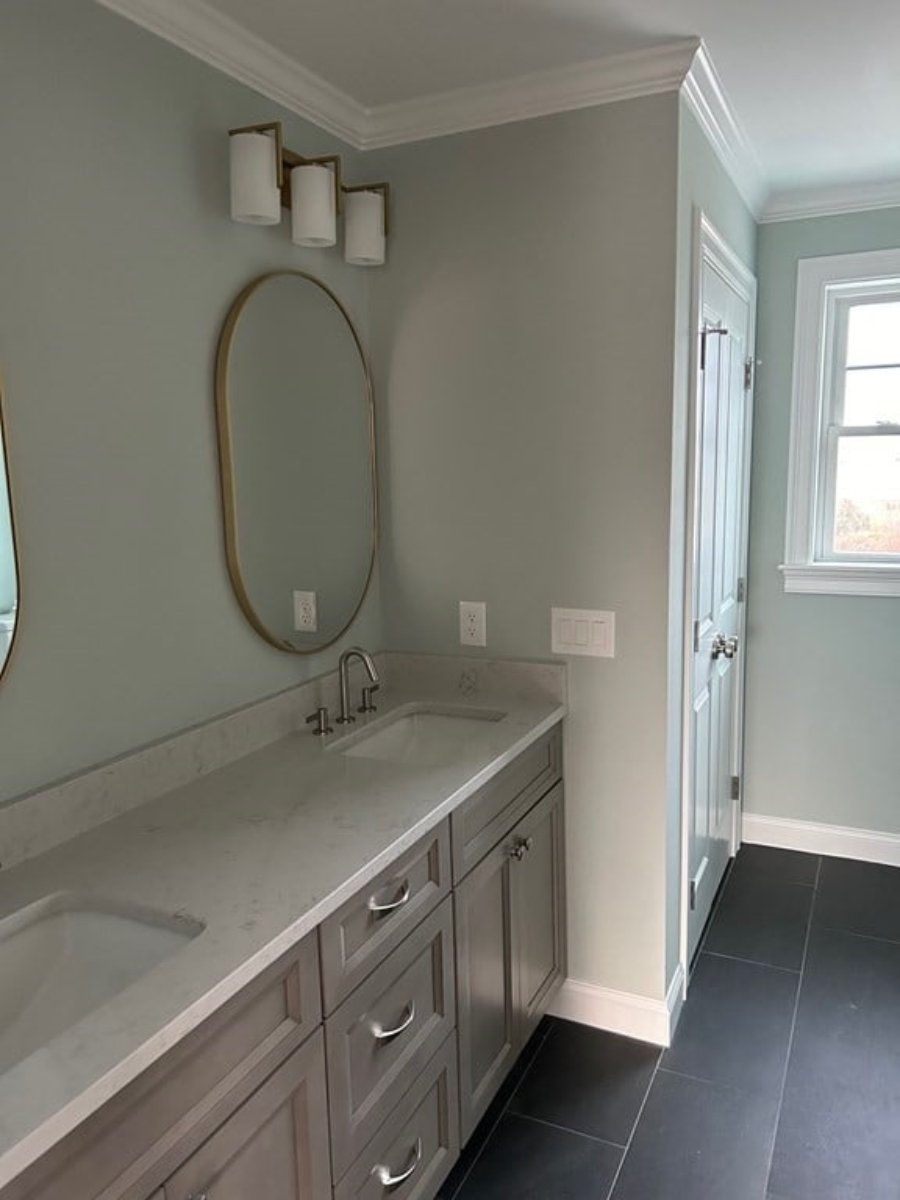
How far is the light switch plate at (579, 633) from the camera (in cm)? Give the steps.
Edges: (550, 633), (615, 633)
True size ≈ 16.8 cm
Size in the image = 615 - 550 = 65 px
Focal length ≈ 890 px
Depth = focal length · true size / size in the image = 890 · 16.8 / 65 = 230.0 cm
